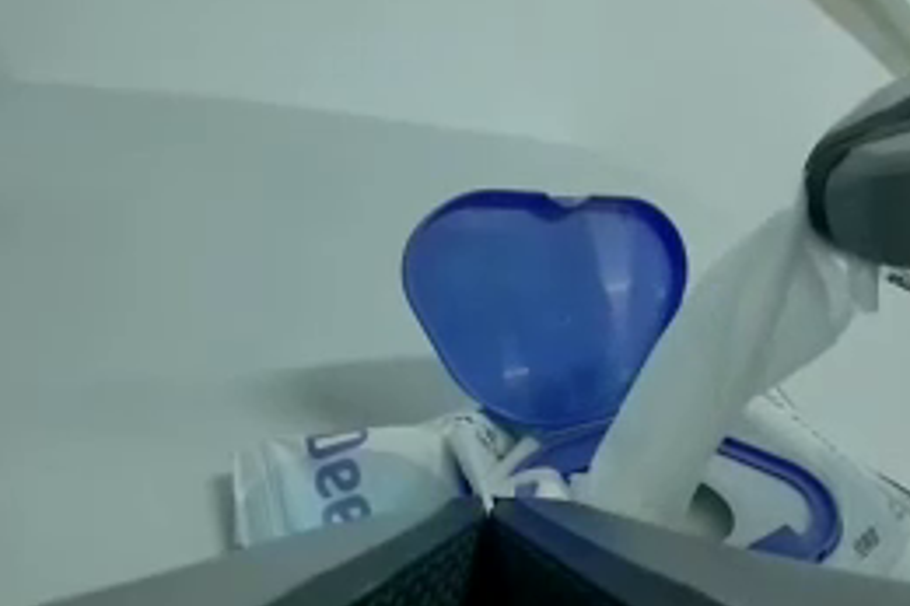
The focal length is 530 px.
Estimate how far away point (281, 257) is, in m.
0.28
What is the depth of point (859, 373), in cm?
31.7
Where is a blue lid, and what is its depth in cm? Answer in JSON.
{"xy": [544, 303], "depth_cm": 15.6}
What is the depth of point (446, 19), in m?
0.82
